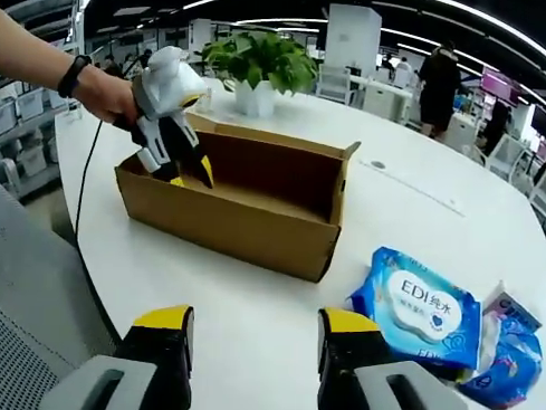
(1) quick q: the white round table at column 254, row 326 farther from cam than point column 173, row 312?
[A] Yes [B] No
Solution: A
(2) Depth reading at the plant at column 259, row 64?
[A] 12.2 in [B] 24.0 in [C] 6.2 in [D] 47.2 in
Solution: B
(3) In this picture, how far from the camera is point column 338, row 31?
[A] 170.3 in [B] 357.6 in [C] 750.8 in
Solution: A
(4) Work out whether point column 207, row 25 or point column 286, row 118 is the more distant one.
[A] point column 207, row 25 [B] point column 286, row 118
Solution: A
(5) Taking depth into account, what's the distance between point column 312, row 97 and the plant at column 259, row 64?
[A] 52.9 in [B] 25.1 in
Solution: B
